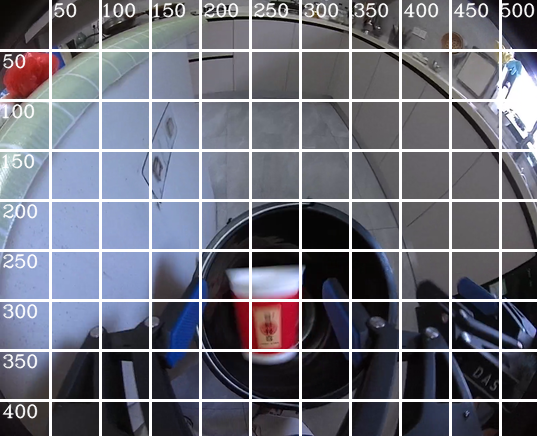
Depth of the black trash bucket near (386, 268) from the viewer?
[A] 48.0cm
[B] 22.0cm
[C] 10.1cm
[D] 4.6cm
B

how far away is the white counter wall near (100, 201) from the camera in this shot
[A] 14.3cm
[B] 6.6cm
A

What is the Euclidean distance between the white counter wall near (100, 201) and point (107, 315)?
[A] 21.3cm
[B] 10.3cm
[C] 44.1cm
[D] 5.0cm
B

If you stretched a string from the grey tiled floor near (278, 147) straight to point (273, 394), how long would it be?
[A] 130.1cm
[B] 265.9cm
A

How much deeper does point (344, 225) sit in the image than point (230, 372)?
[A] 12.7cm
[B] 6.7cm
B

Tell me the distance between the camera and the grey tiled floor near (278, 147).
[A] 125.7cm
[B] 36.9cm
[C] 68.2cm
A

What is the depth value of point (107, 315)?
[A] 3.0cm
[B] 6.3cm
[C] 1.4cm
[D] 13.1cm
D

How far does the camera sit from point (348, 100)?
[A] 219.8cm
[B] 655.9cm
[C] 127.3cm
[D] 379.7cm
C

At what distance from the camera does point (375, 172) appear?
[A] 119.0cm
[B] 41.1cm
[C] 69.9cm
A

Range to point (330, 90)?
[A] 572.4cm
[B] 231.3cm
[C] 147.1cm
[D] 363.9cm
C

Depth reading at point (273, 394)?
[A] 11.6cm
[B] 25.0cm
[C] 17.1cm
C

